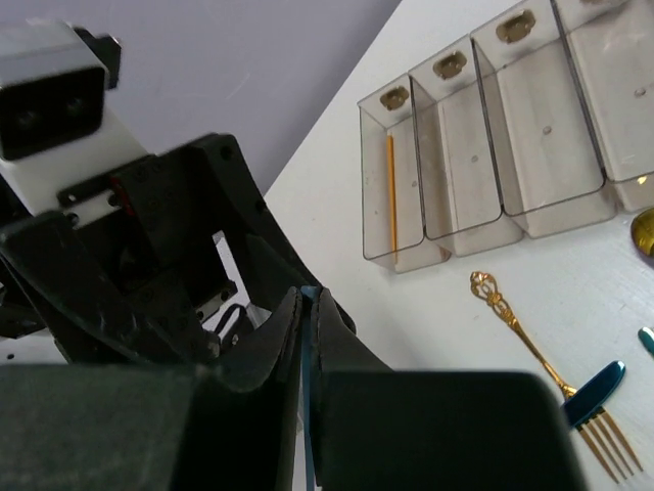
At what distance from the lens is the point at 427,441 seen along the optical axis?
30mm

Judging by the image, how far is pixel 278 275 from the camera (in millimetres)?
201

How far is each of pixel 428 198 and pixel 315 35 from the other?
398mm

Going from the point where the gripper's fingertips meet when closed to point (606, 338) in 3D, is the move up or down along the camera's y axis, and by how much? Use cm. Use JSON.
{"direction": "down", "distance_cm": 5.3}

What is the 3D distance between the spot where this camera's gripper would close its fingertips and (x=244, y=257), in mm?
75

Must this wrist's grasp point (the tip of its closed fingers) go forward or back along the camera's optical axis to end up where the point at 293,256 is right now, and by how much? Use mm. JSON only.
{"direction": "forward", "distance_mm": 51}

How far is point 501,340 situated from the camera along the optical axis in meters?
0.38

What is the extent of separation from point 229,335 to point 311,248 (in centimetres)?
17.8

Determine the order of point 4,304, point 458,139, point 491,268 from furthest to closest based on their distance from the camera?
1. point 458,139
2. point 491,268
3. point 4,304

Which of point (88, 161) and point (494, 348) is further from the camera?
point (494, 348)

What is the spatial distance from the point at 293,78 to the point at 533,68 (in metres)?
0.38

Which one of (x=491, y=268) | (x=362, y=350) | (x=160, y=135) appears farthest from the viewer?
(x=160, y=135)

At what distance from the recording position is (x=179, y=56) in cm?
58.9

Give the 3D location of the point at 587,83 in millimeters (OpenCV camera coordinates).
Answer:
(260, -168, 396)

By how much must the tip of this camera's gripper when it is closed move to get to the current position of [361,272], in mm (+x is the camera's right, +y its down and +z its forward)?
(51, 11, 375)

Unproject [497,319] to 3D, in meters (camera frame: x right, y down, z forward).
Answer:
(0.164, 0.066, 0.385)

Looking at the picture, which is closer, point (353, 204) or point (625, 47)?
point (625, 47)

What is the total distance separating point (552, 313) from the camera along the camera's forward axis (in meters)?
0.35

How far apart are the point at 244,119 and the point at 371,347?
44.4 centimetres

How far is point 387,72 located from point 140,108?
38.4cm

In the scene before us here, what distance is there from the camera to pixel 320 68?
0.69 meters

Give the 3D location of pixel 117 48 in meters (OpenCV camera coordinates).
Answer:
(-0.087, -0.084, 0.163)

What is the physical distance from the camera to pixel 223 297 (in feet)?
0.78

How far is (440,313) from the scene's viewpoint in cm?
42.8

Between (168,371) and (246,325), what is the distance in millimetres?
608

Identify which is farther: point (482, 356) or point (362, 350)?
point (482, 356)

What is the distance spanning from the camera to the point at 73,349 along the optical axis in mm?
162
